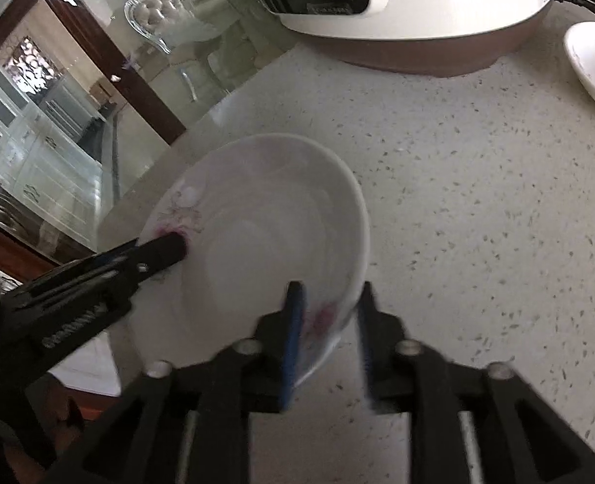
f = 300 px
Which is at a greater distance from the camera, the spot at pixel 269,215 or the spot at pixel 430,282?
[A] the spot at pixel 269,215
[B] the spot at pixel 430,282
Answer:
A
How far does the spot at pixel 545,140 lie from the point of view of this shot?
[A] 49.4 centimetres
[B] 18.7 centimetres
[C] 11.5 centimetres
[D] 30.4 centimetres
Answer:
C
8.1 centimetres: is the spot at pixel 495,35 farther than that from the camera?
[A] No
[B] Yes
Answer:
B
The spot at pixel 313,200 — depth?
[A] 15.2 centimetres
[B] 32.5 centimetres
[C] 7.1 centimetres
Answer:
A
